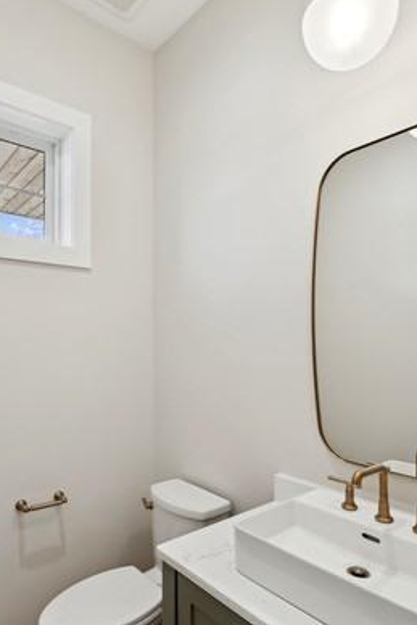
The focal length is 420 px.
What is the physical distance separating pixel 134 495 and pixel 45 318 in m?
1.00

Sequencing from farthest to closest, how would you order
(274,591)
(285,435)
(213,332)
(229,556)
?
(213,332) → (285,435) → (229,556) → (274,591)

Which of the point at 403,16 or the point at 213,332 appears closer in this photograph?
the point at 403,16

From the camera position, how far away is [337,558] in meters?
1.06

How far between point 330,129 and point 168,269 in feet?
3.30

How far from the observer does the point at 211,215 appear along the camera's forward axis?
6.15 feet

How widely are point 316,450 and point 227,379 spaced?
0.49 meters

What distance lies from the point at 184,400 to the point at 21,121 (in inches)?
56.5

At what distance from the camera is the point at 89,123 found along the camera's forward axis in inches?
79.4

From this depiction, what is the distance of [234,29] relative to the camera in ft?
5.99

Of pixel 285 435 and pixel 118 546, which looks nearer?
pixel 285 435

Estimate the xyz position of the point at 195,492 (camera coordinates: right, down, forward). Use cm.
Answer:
(-6, 77, 175)

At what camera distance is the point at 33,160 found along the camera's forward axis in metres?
2.01

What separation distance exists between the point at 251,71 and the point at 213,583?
178 centimetres

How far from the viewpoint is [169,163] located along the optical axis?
7.08 ft

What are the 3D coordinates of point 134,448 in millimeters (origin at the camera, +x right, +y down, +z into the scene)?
(-379, 699, 2094)

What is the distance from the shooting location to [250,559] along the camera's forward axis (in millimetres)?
980

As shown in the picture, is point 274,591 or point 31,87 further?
point 31,87

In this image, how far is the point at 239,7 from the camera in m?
1.81

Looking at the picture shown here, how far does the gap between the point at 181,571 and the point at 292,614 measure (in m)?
0.32

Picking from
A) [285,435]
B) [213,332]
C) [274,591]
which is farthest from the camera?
[213,332]

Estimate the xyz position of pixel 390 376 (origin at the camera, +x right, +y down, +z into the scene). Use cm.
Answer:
(53, 19, 123)

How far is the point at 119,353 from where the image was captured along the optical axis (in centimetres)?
208
